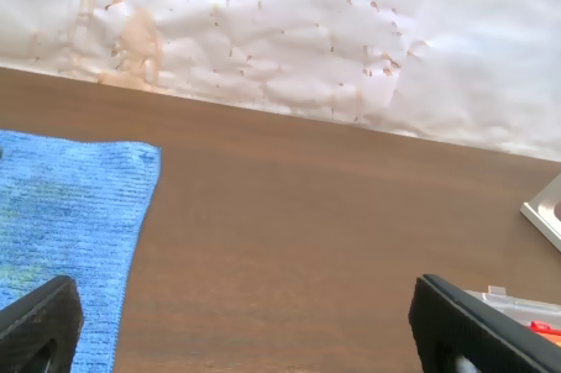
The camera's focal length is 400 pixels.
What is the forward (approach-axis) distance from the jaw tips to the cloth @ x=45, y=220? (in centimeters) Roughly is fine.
19 cm
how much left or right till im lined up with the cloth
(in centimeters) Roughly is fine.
Left: 17 cm
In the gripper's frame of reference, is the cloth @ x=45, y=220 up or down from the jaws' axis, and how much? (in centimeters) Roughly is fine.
Down: 13 cm
